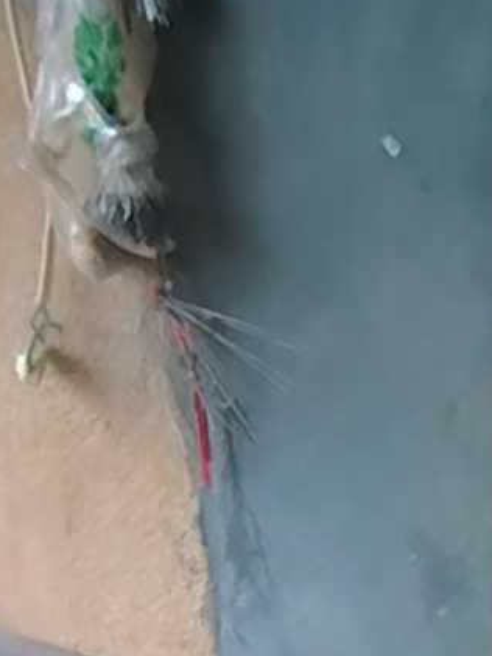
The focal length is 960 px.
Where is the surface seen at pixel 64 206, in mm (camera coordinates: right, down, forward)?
(-116, -78, 612)

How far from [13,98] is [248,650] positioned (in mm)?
505

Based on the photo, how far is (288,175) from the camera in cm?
61.2

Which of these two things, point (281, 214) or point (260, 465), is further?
point (260, 465)

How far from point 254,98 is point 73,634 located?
586mm

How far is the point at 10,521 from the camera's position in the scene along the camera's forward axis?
914mm

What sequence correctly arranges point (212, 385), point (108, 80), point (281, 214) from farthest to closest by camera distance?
point (212, 385) → point (281, 214) → point (108, 80)

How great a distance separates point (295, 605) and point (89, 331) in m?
0.276

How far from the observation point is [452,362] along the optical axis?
2.049 ft

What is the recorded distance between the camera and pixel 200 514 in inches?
30.92

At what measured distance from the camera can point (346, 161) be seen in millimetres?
592

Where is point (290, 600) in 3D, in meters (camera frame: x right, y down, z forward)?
(0.036, 0.222, 0.780)

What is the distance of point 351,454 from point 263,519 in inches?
4.18

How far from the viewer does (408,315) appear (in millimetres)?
621

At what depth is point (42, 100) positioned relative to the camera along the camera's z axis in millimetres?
579

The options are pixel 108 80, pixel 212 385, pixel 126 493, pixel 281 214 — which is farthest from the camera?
pixel 126 493

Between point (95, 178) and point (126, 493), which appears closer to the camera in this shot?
point (95, 178)

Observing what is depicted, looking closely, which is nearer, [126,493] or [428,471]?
[428,471]

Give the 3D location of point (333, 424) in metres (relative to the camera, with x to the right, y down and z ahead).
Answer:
(0.063, 0.069, 0.684)

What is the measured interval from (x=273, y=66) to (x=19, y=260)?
0.927 ft

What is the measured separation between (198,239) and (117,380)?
0.162m

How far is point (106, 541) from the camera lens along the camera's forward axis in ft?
2.829

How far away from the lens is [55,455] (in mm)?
839
